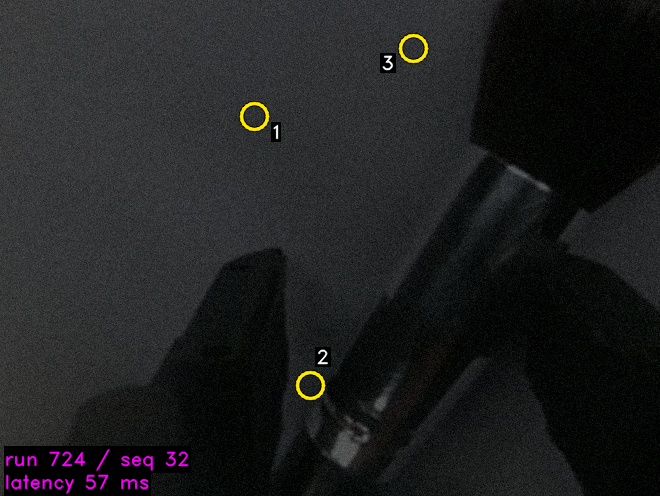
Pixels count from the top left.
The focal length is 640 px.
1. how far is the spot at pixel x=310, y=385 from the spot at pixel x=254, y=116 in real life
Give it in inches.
It's about 1.8 inches.
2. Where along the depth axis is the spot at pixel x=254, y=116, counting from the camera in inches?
4.3 inches.
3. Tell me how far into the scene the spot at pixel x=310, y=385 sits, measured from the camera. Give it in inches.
Roughly 4.1 inches.
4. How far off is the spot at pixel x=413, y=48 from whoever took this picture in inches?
It's roughly 4.1 inches from the lens.
